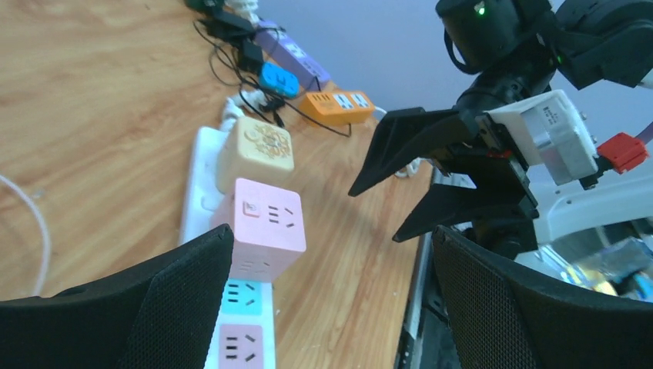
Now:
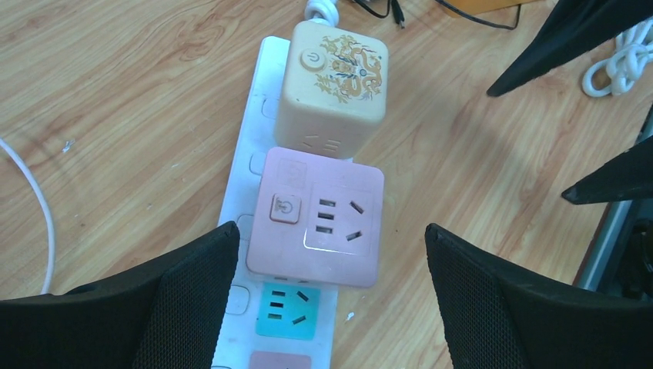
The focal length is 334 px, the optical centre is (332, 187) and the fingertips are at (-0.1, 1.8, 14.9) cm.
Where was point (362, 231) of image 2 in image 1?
[294, 223]
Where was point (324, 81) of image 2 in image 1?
[259, 147]
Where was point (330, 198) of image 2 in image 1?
[273, 205]
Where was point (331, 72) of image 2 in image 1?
[262, 143]
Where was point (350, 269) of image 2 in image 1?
[292, 240]
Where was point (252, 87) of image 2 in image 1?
[196, 156]
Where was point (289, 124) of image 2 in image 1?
[238, 171]
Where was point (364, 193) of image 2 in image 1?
[291, 204]
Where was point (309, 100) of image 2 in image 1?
[253, 156]
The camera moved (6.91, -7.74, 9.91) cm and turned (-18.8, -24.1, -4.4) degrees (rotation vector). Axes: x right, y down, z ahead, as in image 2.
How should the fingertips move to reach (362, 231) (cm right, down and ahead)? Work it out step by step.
Same point in image 1: (294, 223)
Lens distortion: small
Without the rotation = (294, 223) rotated by (18.8, 24.1, 4.4) degrees = (442, 112)
Shift in y = 112 - 231 = -119 px
Pixels from centre = 112 - 187 = -75 px
Depth = (focal length × move down - pixels from centre × move ahead) / shift = (334 × (-7.74) - (-75) × 9.91) / (-119) = (-2585.16 - (-743.25)) / (-119) = -1841.91 / (-119) = 15.5 cm
Right of the camera = (x - centre x) × depth / focal length = (362 - 332) × 15.5 / 334 = 1.4 cm
Down from the camera = (y - centre y) × depth / focal length = (231 - 187) × 15.5 / 334 = 2.0 cm
Offset = (right, down, depth) - fingertips = (1.4, 2.0, 15.5) - (-0.1, 1.8, 14.9) = (1.5, 0.2, 0.6) cm
Between the fingers? yes
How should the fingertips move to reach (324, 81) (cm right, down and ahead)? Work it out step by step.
Same point in image 1: (259, 147)
Lens distortion: small
Without the rotation = (259, 147) rotated by (18.8, 24.1, 4.4) degrees = (411, 25)
Shift in x = 411 - 324 = 87 px
Pixels from centre = 411 - 332 = 79 px
Depth = (focal length × move right - pixels from centre × move ahead) / shift = (334 × 6.91 - 79 × 9.91) / 87 = (2307.94 - 782.89) / 87 = 1525.05 / 87 = 17.5 cm
Right of the camera = (x - centre x) × depth / focal length = (324 - 332) × 17.5 / 334 = -0.4 cm
Down from the camera = (y - centre y) × depth / focal length = (81 - 187) × 17.5 / 334 = -5.6 cm
Offset = (right, down, depth) - fingertips = (-0.4, -5.6, 17.5) - (-0.1, 1.8, 14.9) = (-0.3, -7.4, 2.6) cm
Between the fingers? no
